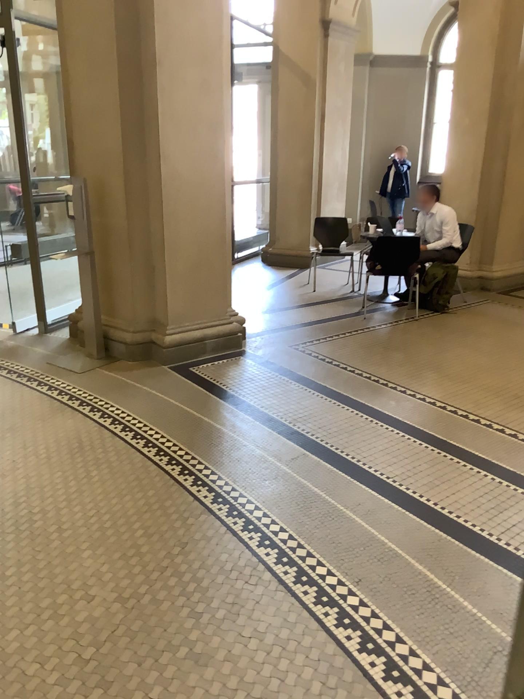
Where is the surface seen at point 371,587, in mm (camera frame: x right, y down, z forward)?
(400, 886, 2150)

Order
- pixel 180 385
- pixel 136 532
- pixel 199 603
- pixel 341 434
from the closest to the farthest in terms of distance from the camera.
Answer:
pixel 199 603 → pixel 136 532 → pixel 341 434 → pixel 180 385

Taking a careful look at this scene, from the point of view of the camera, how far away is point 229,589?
2.13 metres

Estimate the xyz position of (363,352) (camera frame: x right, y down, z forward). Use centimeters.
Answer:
(81, 4, 471)

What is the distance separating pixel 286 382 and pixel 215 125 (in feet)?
6.20

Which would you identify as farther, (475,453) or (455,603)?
(475,453)

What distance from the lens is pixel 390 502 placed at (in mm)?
2688

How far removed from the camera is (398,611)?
2035 millimetres

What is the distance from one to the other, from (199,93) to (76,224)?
4.16 ft

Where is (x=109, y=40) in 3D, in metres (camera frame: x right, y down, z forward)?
(-1.05, -2.09, 3.96)

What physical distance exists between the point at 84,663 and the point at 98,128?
11.4 feet

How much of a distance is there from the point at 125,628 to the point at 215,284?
3010 mm

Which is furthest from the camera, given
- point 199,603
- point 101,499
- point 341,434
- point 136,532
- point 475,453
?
point 341,434

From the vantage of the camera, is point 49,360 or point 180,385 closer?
point 180,385

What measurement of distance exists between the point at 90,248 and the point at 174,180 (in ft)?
2.69

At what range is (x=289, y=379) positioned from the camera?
4.14 m

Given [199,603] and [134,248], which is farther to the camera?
[134,248]

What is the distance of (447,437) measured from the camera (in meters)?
3.32

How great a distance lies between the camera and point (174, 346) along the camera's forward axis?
14.8 feet

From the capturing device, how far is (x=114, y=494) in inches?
107

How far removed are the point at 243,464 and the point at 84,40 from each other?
3.07 m

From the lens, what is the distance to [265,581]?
217 centimetres

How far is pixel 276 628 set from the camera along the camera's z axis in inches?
77.0
